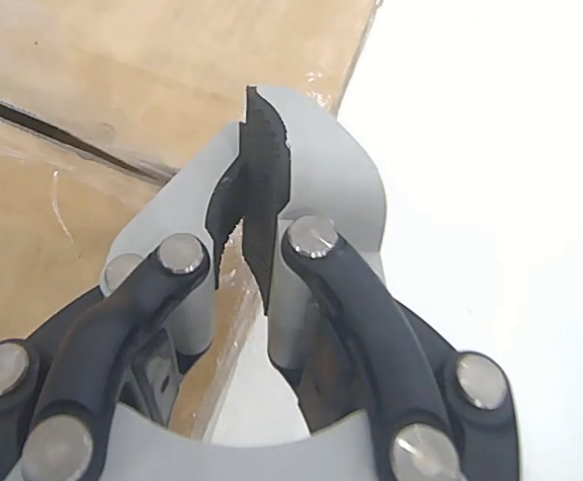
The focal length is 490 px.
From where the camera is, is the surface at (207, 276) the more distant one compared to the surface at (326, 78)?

no

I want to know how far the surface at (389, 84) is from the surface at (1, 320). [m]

0.313

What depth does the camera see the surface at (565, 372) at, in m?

0.344

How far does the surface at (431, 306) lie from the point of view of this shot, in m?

0.346

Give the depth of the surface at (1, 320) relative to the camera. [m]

0.165

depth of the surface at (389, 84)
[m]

0.377

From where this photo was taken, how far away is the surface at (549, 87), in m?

0.383

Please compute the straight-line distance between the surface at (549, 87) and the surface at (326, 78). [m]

0.278

